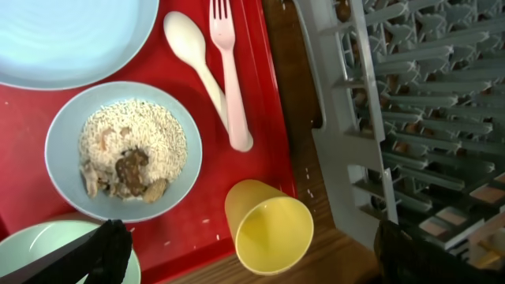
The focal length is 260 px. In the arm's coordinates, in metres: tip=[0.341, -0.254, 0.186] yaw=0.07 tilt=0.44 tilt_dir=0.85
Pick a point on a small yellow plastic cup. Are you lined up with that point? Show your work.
Small yellow plastic cup: pixel (268, 229)
Going straight down, the gripper lands at: (198, 153)
Error right in the image ≈ 0.070 m
Error up in the image ≈ -0.081 m
Image right, in the arm's axes = (cos(yaw), sin(yaw)) = (cos(0.07), sin(0.07)) = (0.998, 0.070)
Image up, in the arm's axes = (-sin(yaw), cos(yaw)) = (-0.070, 0.998)
Move = error right × image right + error up × image up = 0.070 × (0.998, 0.070) + (-0.081) × (-0.070, 0.998) = (0.076, -0.076) m
Target = tip + move = (0.341, -0.254) + (0.076, -0.076) = (0.417, -0.330) m
Distance to move = √(0.076² + (-0.076)²) = 0.107 m
Lined up (within 0.02 m)? 0.107 ≥ 0.02, so no
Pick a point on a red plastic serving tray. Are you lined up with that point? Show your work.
Red plastic serving tray: pixel (24, 134)
Going straight down, the gripper lands at: (198, 153)
Error right in the image ≈ -0.148 m
Error up in the image ≈ 0.020 m
Image right, in the arm's axes = (cos(yaw), sin(yaw)) = (cos(0.07), sin(0.07)) = (0.998, 0.070)
Image up, in the arm's axes = (-sin(yaw), cos(yaw)) = (-0.070, 0.998)
Move = error right × image right + error up × image up = -0.148 × (0.998, 0.070) + 0.020 × (-0.070, 0.998) = (-0.149, 0.010) m
Target = tip + move = (0.341, -0.254) + (-0.149, 0.010) = (0.192, -0.244) m
Distance to move = √((-0.149)² + 0.010²) = 0.149 m
Lined up (within 0.02 m)? 0.149 ≥ 0.02, so no
